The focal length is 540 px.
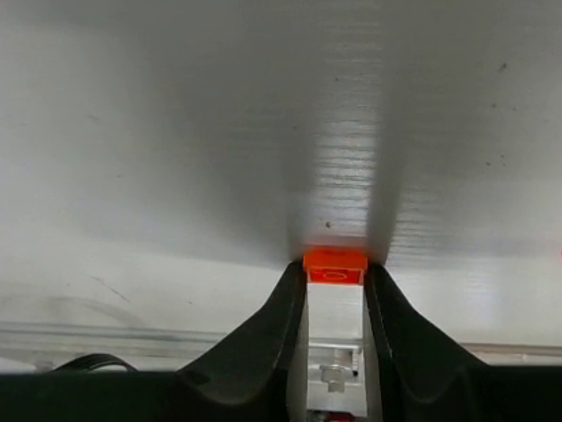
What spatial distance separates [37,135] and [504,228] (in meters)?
0.09

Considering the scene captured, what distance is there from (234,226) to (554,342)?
17.6 cm

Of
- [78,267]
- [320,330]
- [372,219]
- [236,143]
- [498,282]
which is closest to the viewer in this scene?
[236,143]

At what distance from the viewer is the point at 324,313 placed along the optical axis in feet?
0.67

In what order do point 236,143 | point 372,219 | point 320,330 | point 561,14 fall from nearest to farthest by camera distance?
point 561,14, point 236,143, point 372,219, point 320,330

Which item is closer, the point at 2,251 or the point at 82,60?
the point at 82,60

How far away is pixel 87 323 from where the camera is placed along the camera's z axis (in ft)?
0.86

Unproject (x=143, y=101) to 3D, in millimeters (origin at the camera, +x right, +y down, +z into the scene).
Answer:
(-19, -16, 79)

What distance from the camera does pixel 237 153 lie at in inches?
3.55

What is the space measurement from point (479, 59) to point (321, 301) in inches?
5.32

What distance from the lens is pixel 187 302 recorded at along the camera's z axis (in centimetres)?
20.4

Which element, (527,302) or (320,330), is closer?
(527,302)

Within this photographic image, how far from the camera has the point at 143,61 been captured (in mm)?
70

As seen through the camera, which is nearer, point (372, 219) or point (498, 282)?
point (372, 219)

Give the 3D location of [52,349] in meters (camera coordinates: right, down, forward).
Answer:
(-0.114, 0.069, 0.286)

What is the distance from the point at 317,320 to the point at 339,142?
0.465 feet

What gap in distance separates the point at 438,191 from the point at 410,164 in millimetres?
12

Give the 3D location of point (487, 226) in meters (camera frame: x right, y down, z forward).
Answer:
(0.044, 0.003, 0.110)

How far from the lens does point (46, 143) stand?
0.09m

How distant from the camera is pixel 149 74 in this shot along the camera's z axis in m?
0.07

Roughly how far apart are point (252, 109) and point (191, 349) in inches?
9.10

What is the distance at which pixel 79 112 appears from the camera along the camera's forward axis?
0.08 m

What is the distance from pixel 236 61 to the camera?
0.07 meters
